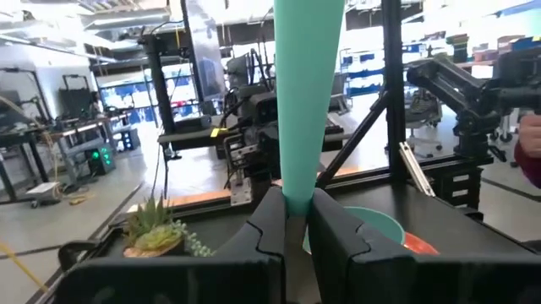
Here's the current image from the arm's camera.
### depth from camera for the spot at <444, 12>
Roughly 13.2ft.

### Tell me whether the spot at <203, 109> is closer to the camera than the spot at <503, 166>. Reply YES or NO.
YES.

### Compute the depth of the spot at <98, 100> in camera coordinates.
Roughly 16.2ft.

